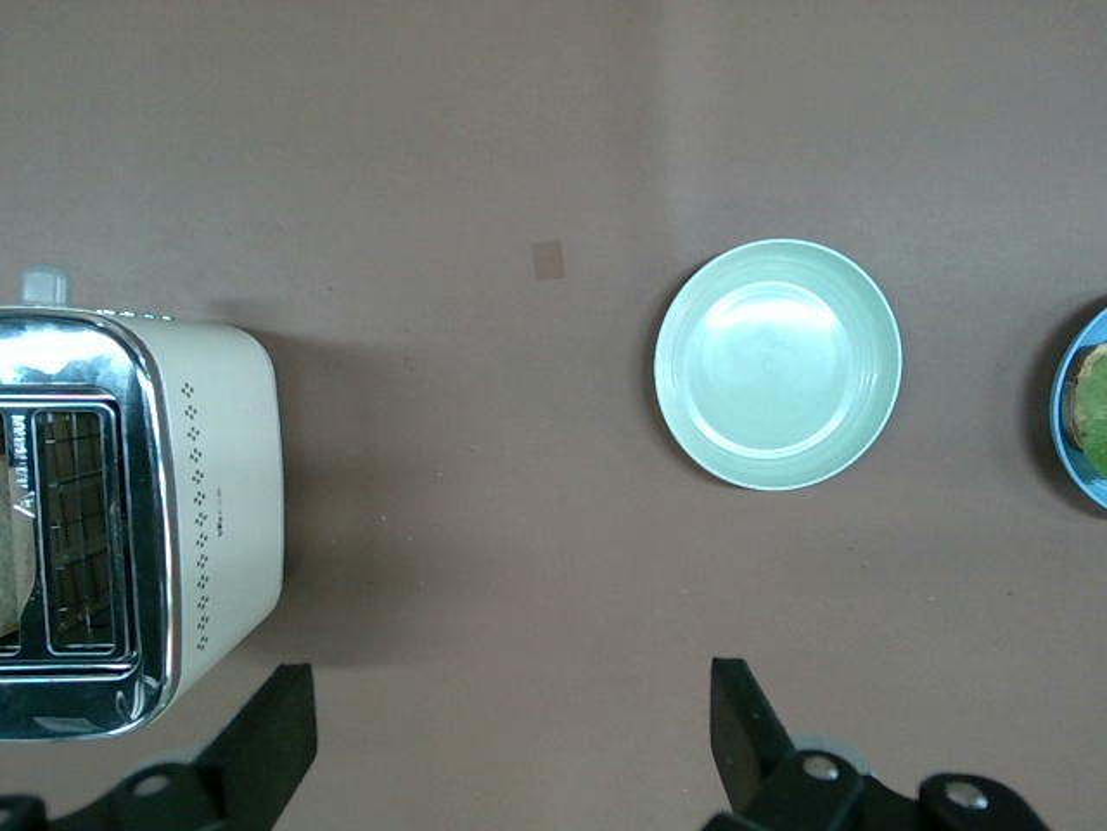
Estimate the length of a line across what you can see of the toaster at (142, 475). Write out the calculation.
Physical span ~ 23.8 cm
Edges: (142, 317), (142, 726)
Apparent span = 726 - 317 = 409 px
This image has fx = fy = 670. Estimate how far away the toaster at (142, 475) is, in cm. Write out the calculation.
Distance = focal length * physical span / apparent span = 670 * 23.8 / 409 = 39.0 cm
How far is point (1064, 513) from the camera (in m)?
0.568
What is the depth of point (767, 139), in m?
0.533
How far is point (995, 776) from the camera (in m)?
0.590
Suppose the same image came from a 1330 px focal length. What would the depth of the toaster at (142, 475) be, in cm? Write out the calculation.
Distance = focal length * physical span / apparent span = 1330 * 23.8 / 409 = 77.4 cm
